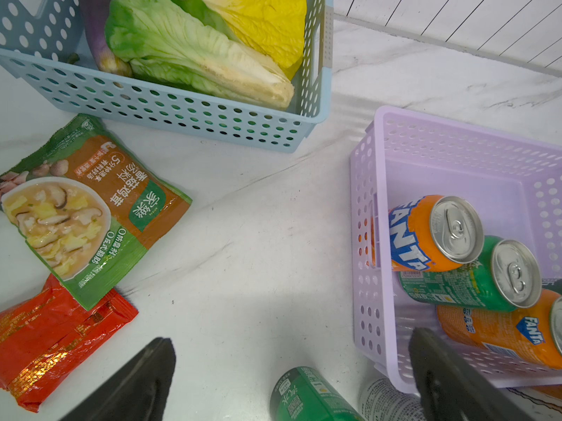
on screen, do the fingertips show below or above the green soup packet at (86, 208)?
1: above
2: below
2
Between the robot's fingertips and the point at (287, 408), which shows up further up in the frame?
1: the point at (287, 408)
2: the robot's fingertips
2
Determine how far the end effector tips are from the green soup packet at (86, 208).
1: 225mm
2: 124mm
1
